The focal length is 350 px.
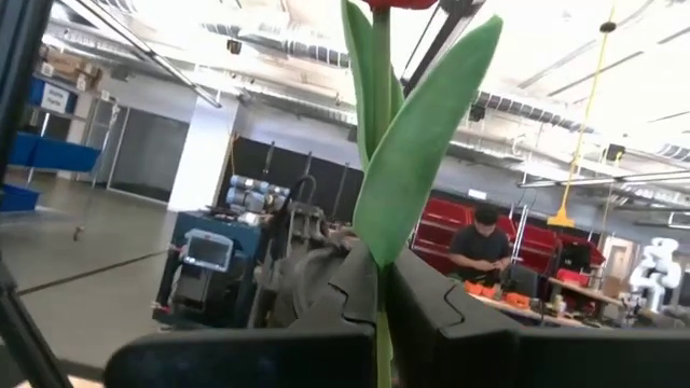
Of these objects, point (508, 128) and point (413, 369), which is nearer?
point (413, 369)

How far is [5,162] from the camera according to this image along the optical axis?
38.6 cm

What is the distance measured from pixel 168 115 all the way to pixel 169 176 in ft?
2.947

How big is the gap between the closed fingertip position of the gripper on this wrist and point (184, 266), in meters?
2.701

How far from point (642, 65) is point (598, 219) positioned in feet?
6.901

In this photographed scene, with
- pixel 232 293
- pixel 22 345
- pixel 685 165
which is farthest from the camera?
pixel 685 165

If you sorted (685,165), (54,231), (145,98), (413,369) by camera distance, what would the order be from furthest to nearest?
1. (145,98)
2. (685,165)
3. (54,231)
4. (413,369)

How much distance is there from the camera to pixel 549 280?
348.3 cm

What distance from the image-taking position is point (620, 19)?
299.5cm

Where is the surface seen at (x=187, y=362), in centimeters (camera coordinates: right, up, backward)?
(-1.6, -1.7, -3.4)

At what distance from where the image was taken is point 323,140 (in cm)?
491.9

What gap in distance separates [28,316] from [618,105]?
5.276m

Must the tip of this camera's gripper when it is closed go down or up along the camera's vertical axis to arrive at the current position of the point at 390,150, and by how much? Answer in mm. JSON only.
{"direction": "up", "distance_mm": 29}

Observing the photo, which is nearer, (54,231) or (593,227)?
(54,231)

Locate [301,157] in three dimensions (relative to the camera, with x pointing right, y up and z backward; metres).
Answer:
(-0.633, 0.517, -4.815)

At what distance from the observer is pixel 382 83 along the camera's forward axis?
9.4 centimetres

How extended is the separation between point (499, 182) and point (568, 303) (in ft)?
6.240

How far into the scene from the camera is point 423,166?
85 mm

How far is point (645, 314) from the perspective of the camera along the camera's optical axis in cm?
270.9

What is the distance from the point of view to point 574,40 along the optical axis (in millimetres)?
3367

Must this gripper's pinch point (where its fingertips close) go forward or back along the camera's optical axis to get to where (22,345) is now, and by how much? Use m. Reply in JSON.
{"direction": "forward", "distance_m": 0.254}

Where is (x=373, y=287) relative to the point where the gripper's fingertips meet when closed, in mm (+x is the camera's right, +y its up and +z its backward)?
(-5, -1, 35)

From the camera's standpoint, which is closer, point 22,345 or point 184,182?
point 22,345

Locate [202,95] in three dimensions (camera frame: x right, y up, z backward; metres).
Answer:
(-2.131, 1.469, -5.079)

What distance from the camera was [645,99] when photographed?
3846 mm

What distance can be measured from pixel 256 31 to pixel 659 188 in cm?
549.4

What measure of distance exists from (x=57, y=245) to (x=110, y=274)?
2.896ft
